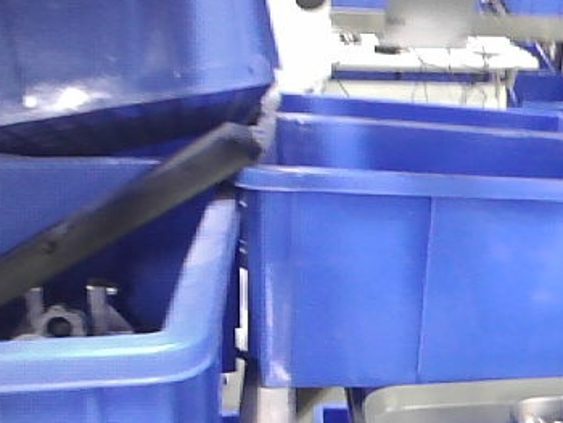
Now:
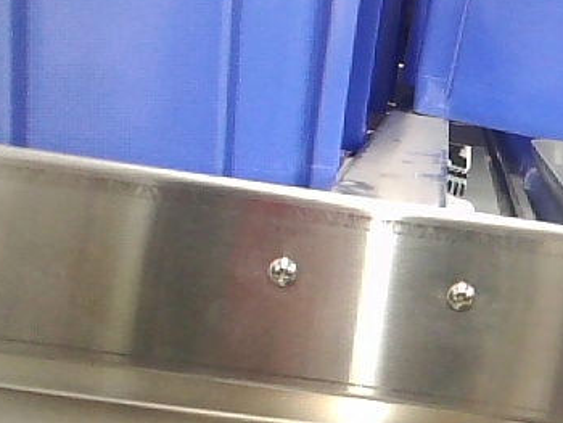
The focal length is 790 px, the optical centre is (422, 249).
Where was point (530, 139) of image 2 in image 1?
[365, 390]
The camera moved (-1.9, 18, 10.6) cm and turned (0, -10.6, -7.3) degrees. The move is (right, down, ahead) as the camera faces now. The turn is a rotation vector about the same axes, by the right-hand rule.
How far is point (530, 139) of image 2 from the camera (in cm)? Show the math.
Match in image 1: (365, 390)
Lens distortion: small
Corrected for the turn = (365, 390) rotated by (0, 10.6, 7.3) degrees = (494, 391)
Parallax in y = 391 − 139 = 252 px
Pixels from centre = 391 − 249 = 142 px
Depth = (focal length × move down − pixels from centre × move ahead) ÷ parallax = (790 × 18 − 142 × 10.6) ÷ 252 = (14220 − 1505.2) ÷ 252 = 12714.8 ÷ 252 = 50.5 cm
